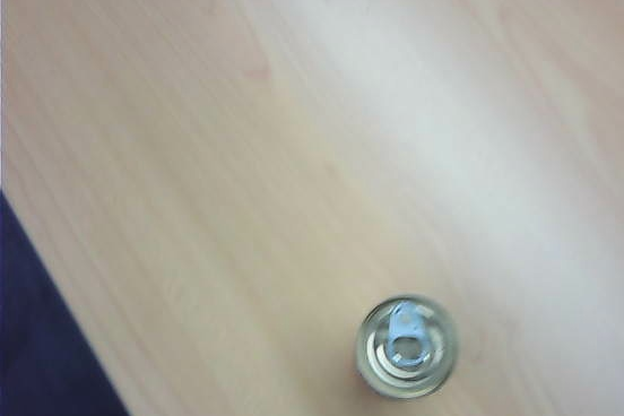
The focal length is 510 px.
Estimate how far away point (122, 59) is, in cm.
37.8
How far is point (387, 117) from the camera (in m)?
0.38
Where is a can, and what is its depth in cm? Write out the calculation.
Pixel: (405, 337)
Endpoints: (406, 295), (406, 398)
Span in pixels = 398 − 295 = 103 px
Actual span ≈ 5.4 cm
Distance = focal length × actual span ÷ span in pixels = 510 × 5.4 ÷ 103 = 26.7 cm
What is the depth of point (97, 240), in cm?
34.5
